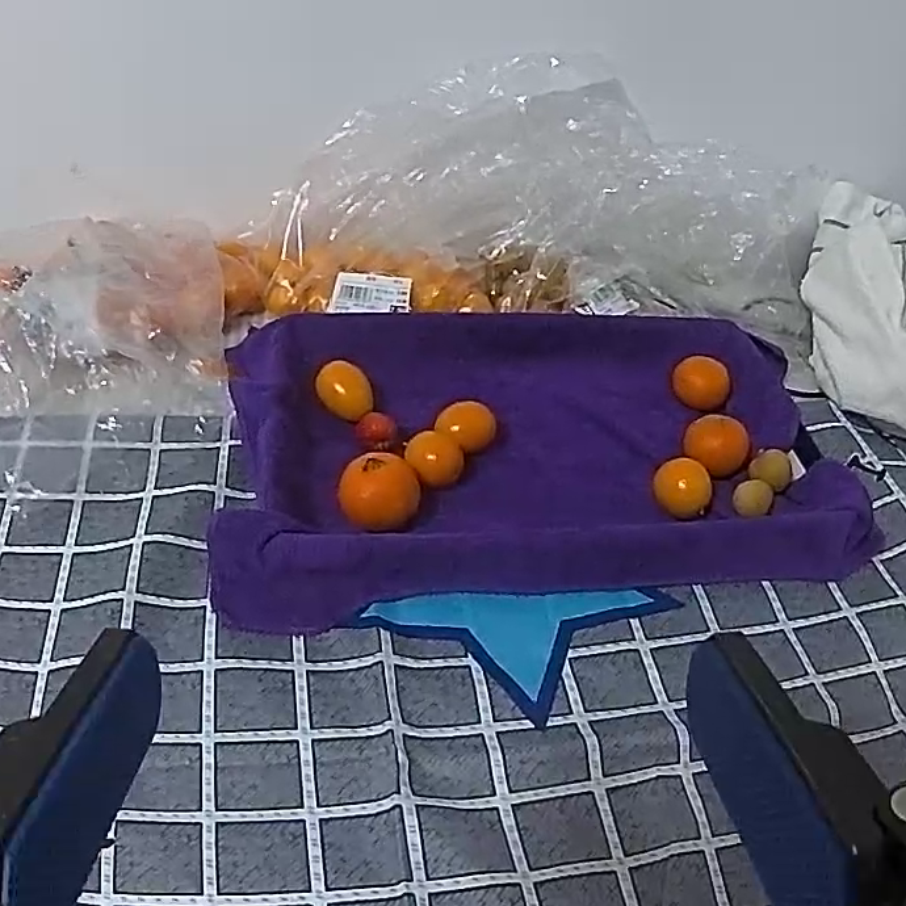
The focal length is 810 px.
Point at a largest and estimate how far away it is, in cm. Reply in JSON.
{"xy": [380, 491], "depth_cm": 40.9}
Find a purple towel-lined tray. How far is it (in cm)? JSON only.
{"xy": [544, 554], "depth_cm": 38.8}
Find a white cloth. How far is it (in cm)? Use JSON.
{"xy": [885, 318], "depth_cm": 51.2}
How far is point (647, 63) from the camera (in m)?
0.603
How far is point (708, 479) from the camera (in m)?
0.436
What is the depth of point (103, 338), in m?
0.487
